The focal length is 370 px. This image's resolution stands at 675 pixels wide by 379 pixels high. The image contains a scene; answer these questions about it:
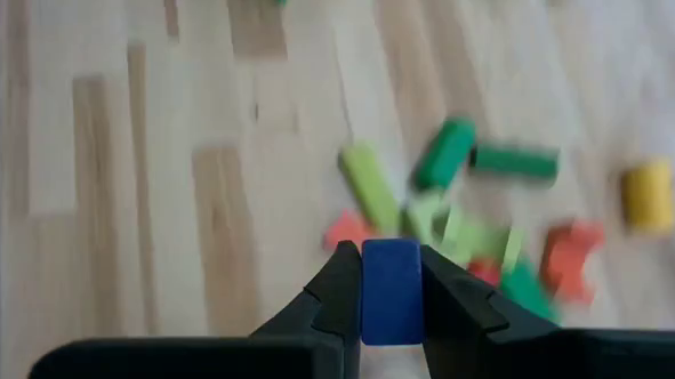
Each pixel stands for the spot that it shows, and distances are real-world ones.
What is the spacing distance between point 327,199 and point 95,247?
0.18 m

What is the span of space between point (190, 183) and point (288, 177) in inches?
3.06

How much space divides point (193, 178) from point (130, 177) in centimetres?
4.8

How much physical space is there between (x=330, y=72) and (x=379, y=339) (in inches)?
11.13

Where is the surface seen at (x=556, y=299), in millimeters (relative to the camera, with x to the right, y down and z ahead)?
(184, 92, 297)

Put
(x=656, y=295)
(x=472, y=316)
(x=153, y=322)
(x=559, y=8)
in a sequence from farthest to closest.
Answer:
1. (x=559, y=8)
2. (x=656, y=295)
3. (x=153, y=322)
4. (x=472, y=316)

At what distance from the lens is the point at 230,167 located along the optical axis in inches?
11.99

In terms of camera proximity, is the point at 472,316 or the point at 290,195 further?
the point at 290,195

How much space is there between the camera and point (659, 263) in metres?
0.31

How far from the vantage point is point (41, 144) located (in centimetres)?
29.9

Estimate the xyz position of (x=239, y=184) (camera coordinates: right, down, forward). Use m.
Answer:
(-0.079, -0.004, 0.302)

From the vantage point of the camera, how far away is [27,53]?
0.32 metres

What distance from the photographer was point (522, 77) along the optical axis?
1.120 ft

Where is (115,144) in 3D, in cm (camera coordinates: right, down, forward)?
(-17.7, -3.6, 30.3)

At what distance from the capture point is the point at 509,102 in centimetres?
33.5

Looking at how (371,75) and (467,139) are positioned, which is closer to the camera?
(467,139)

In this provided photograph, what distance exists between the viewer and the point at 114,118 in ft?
1.01

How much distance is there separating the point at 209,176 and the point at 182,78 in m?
0.09

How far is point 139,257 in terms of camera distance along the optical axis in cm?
28.5

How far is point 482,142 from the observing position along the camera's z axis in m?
0.32

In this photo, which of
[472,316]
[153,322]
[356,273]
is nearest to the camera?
[472,316]

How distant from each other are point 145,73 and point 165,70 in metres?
0.02

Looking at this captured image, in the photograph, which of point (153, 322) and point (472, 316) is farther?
point (153, 322)
